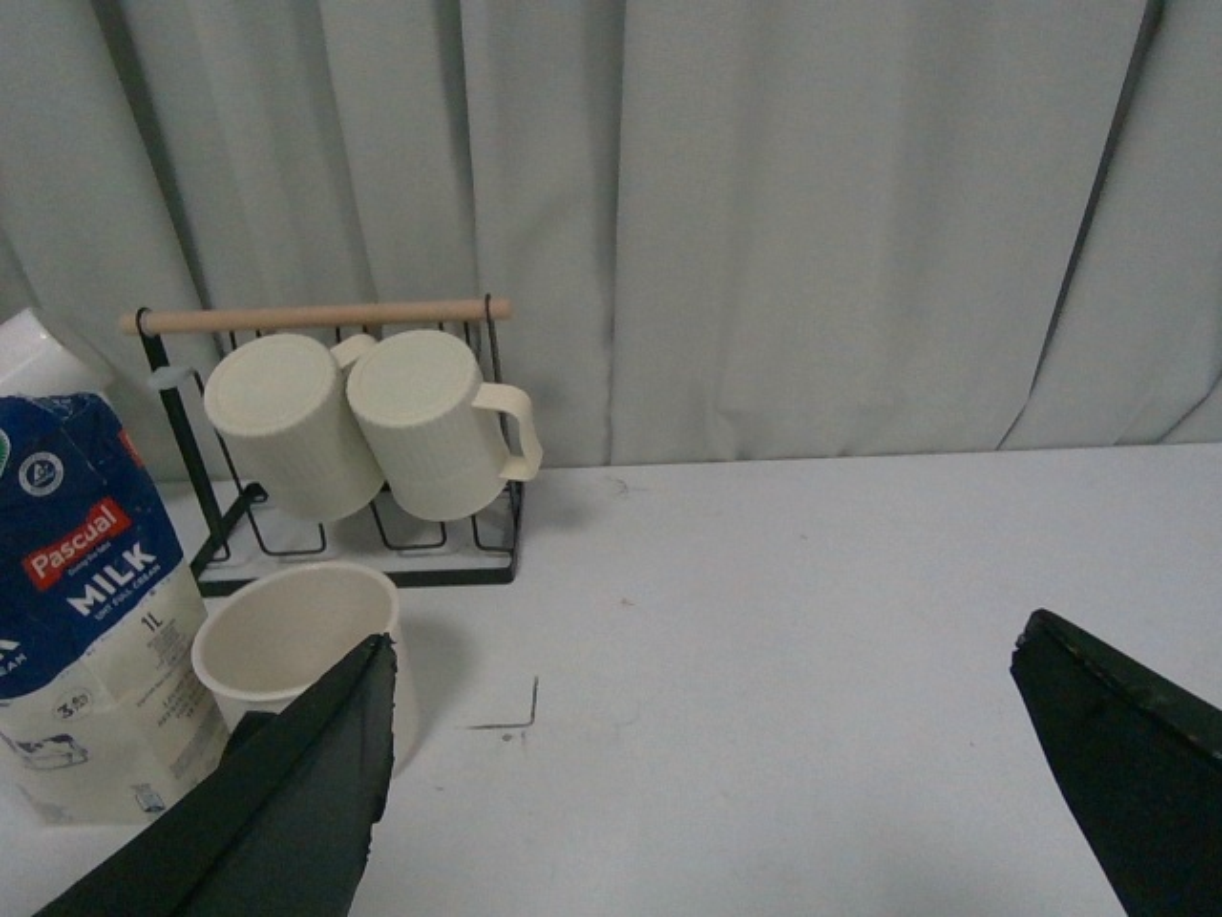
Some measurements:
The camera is 13 inches above the table.
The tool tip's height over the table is 10 inches.
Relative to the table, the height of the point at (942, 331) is 5 inches.
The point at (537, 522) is 0 inches above the table.
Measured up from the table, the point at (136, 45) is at 13 inches.
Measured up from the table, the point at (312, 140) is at 10 inches.
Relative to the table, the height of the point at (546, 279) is 7 inches.
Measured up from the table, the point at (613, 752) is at 0 inches.
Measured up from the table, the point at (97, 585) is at 6 inches.
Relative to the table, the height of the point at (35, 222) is 9 inches.
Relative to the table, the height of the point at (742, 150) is 10 inches.
